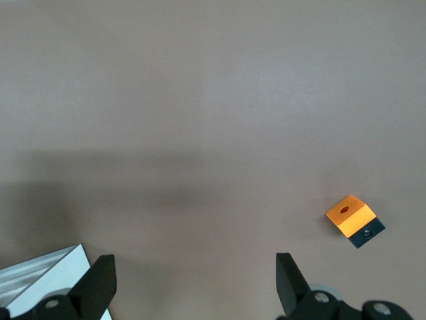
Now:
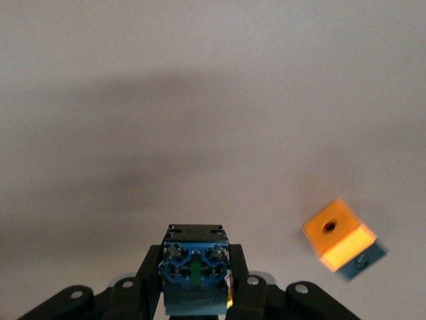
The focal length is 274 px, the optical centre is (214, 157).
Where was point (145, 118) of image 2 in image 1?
[228, 127]
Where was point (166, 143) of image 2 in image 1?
[238, 144]
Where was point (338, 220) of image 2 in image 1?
[350, 205]
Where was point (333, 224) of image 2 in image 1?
[346, 208]
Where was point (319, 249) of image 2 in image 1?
[336, 223]
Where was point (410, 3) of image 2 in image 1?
[391, 72]
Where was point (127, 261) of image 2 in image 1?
[197, 229]
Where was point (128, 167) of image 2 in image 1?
[211, 158]
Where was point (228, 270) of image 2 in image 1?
on the gripper
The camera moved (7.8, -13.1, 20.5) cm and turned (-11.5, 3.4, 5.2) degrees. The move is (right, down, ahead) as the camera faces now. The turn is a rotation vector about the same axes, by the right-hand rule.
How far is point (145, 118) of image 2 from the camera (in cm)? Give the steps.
Same point in image 1: (228, 127)
Lens distortion: small
With the camera's turn undone = (228, 127) rotated by (11.5, -3.4, -5.2) degrees = (206, 69)
Disparity in x = 206 − 145 = 61 px
Pixels from centre = 206 − 214 = -8 px
Depth = (focal length × move right − pixels from centre × move ahead) ÷ disparity = (274 × 7.8 − (-8) × 20.5) ÷ 61 = (2137.2 − (-164)) ÷ 61 = 2301.2 ÷ 61 = 37.7 cm
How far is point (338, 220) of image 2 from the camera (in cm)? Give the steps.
Same point in image 1: (350, 205)
Lens distortion: small
With the camera's turn undone = (350, 205) rotated by (11.5, -3.4, -5.2) degrees = (330, 138)
Disparity in y = 138 − 220 = -82 px
Pixels from centre = 138 − 157 = -19 px
Depth = (focal length × move down − pixels from centre × move ahead) ÷ disparity = (274 × (-13.1) − (-19) × 20.5) ÷ (-82) = (-3589.4 − (-389.5)) ÷ (-82) = -3199.9 ÷ (-82) = 39.0 cm
